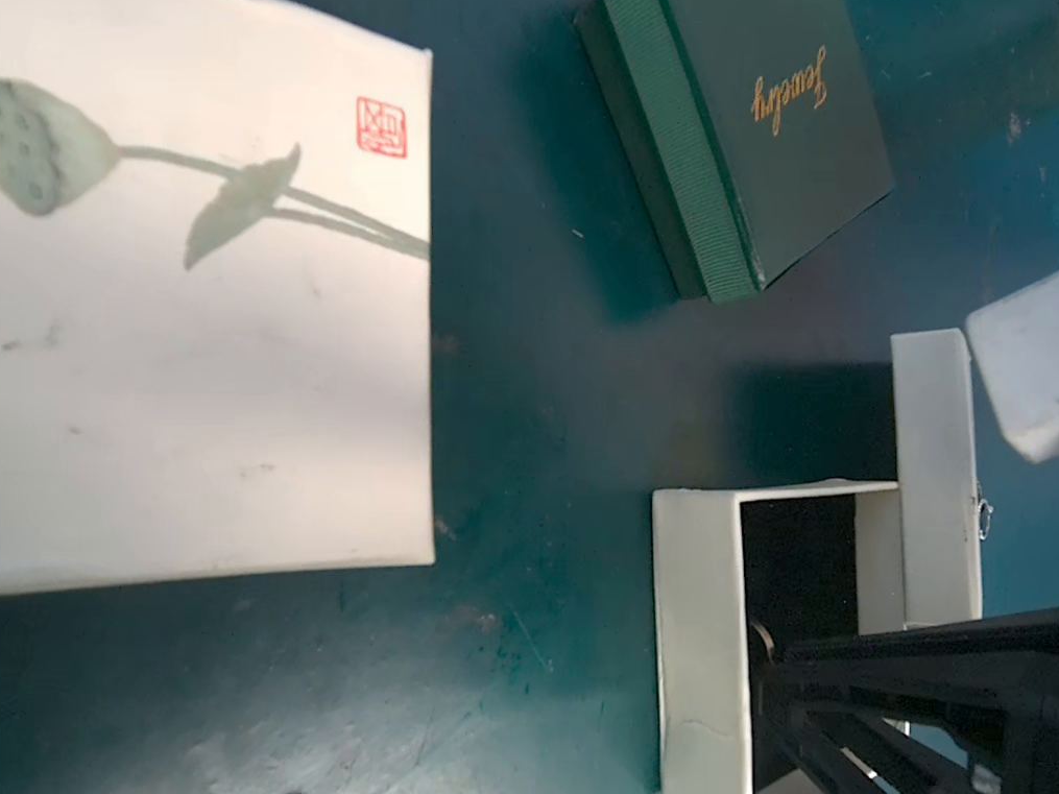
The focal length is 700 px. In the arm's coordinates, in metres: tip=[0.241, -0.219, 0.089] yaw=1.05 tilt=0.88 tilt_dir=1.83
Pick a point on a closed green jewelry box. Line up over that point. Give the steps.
Closed green jewelry box: at (750, 104)
Spot straight below the gripper: (395, 665)
Gap right in the image ~ 0.075 m
Gap up in the image ~ 0.130 m
Image right, in the arm's axes = (cos(yaw), sin(yaw)) = (cos(1.05), sin(1.05)) = (0.498, 0.867)
Image up, in the arm's axes = (-sin(yaw), cos(yaw)) = (-0.867, 0.498)
Move = gap right * image right + gap up * image up = 0.075 * (0.498, 0.867) + 0.130 * (-0.867, 0.498) = (-0.075, 0.130) m
Goal = tip + move = (0.241, -0.219) + (-0.075, 0.130) = (0.166, -0.089) m
Distance to move = sqrt((-0.075)**2 + 0.130**2) = 0.150 m
Lined up already (within 0.02 m)? 0.150 >= 0.02, so no
